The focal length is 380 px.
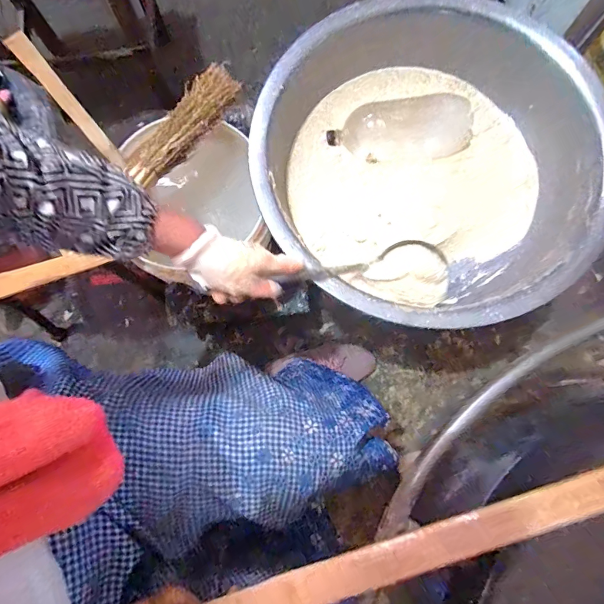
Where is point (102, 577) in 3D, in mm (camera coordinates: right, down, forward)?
(-178, 246, 337)

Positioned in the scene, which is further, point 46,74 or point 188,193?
point 188,193

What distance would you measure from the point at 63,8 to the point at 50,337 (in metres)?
0.778

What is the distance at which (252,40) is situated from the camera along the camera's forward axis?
4.631 ft

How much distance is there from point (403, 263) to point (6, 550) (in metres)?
0.526

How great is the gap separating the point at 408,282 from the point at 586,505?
0.339 meters

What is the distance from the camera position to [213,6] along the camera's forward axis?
1364mm

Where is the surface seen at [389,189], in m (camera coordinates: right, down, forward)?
(0.155, -0.200, 0.691)

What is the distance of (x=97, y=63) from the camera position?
1097 mm

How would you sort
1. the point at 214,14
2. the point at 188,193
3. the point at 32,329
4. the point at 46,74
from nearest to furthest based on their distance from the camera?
the point at 46,74 < the point at 188,193 < the point at 32,329 < the point at 214,14

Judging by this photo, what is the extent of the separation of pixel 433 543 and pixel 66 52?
4.386ft

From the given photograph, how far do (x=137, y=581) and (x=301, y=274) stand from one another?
14.64 inches

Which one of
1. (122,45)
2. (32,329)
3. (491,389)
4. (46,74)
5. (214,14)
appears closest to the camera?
(491,389)

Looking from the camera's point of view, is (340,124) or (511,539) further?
(340,124)

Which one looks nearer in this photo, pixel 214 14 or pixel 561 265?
pixel 561 265

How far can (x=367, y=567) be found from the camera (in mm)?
324

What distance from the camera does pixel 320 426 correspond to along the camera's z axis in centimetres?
43.2

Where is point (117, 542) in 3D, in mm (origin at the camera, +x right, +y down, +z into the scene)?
(-172, 224, 351)

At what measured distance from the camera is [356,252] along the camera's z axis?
64.5 cm

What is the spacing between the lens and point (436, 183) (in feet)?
2.275

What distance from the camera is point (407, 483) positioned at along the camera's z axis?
1.255 feet

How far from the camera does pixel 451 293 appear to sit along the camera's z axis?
0.680 meters

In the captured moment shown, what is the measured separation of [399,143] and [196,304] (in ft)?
1.607
